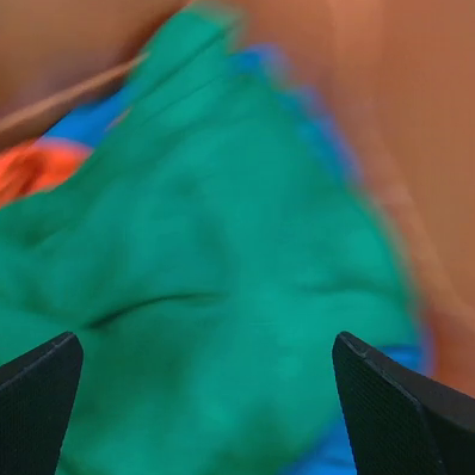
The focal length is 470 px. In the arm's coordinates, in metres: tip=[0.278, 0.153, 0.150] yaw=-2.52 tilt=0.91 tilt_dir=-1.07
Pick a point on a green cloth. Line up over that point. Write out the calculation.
Green cloth: at (205, 259)
Spot straight below the gripper: (191, 334)
Offset right in the image ≈ 0.005 m
Offset up in the image ≈ 0.031 m
Image right, in the arm's axes = (cos(yaw), sin(yaw)) = (cos(-2.52), sin(-2.52)) = (-0.813, -0.582)
Image up, in the arm's axes = (-sin(yaw), cos(yaw)) = (0.582, -0.813)
Move = offset right · image right + offset up · image up = 0.005 · (-0.813, -0.582) + 0.031 · (0.582, -0.813) = (0.014, -0.028) m
Target = tip + move = (0.278, 0.153) + (0.014, -0.028) = (0.292, 0.125) m
Distance to move = √(0.014² + (-0.028)²) = 0.031 m
Lined up already (within 0.02 m)? 0.031 ≥ 0.02, so no
